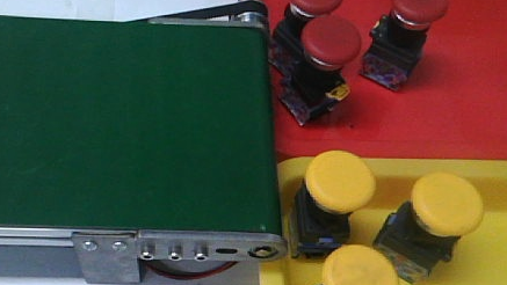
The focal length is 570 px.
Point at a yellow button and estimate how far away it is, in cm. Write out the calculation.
Position in the image: (360, 277)
Opposite edges: (323, 282), (398, 282)
Apparent size = 398 - 323 = 75 px
Real size ≈ 3.6 cm
Depth = focal length * real size / apparent size = 570 * 3.6 / 75 = 27.4 cm
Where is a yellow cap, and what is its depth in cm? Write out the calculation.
Position in the image: (447, 204)
Opposite edges: (412, 204), (482, 204)
Apparent size = 482 - 412 = 70 px
Real size ≈ 3.6 cm
Depth = focal length * real size / apparent size = 570 * 3.6 / 70 = 29.3 cm
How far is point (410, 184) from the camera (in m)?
0.37
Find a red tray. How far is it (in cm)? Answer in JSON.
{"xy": [484, 96], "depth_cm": 44.1}
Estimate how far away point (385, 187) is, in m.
0.37
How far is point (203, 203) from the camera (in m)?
0.31
